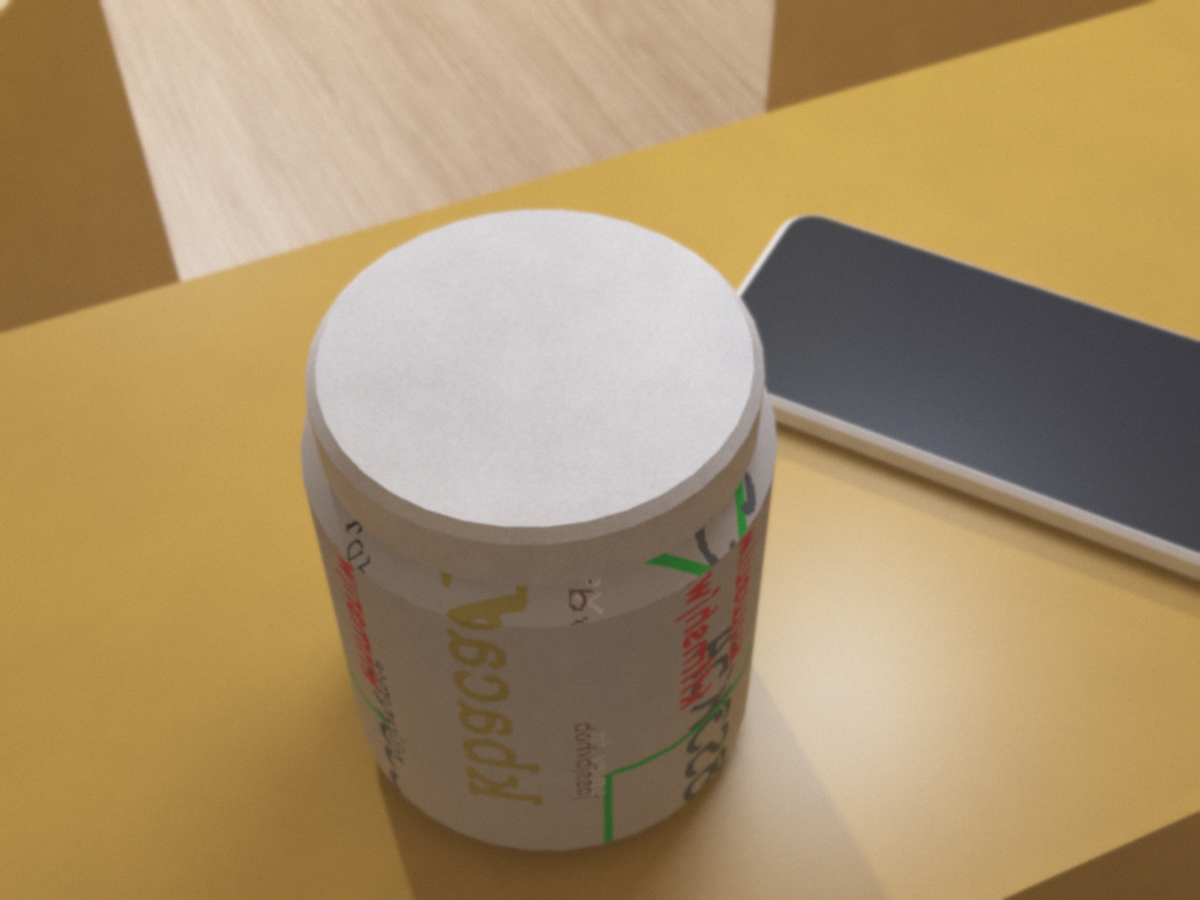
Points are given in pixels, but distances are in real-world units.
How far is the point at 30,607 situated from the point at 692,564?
7.11 inches

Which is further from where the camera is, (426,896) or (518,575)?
(426,896)

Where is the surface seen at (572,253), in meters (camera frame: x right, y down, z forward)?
(-0.005, -0.036, 0.291)

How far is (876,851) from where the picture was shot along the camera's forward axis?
0.328m

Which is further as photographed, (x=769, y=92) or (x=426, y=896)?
(x=769, y=92)

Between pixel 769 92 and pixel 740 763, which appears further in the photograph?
pixel 769 92

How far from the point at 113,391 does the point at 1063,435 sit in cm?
24.2

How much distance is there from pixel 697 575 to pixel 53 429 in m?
0.210

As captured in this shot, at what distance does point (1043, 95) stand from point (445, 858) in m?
0.305

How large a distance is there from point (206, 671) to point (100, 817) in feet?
0.130

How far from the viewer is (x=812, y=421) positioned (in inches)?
15.63

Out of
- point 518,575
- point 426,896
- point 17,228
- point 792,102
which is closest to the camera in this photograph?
point 518,575

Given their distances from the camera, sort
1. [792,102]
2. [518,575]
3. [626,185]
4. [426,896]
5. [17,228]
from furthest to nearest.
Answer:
[792,102], [17,228], [626,185], [426,896], [518,575]

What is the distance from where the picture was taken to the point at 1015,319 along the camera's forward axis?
0.417m

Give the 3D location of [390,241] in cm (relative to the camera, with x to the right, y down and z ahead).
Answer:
(-5.9, -5.9, 45.1)

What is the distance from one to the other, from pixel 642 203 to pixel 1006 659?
175 mm

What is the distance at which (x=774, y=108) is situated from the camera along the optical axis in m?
0.827

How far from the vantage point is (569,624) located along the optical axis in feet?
0.860

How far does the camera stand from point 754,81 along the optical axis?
1.062m

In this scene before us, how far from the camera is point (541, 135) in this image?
1027mm

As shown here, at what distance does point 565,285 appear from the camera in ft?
0.937

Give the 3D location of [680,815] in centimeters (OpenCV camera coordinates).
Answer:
(1.7, 7.7, 33.4)

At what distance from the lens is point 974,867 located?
12.83 inches
